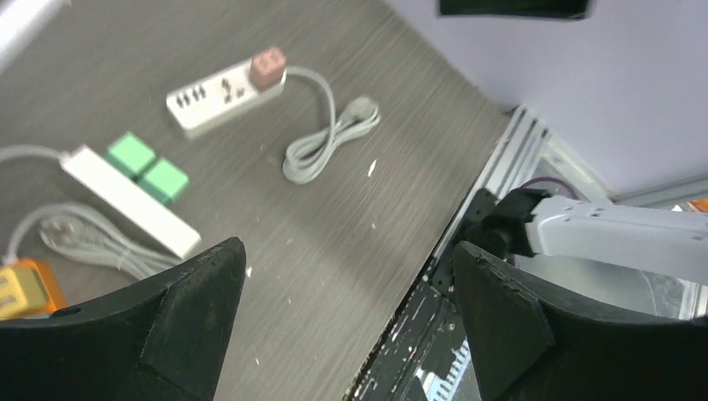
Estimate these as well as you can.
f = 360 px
To pick up the white strip at (84, 164), how wide is it across? Give it in cm. Round it. Just the number.
=> 3
So how far away from us is the white strip at (84, 164) in this picture? Give it in cm. Round it. Just the number.
=> 37
Figure out the length of the white strip at (84, 164). Give it in cm. Round it. Just the number.
=> 16
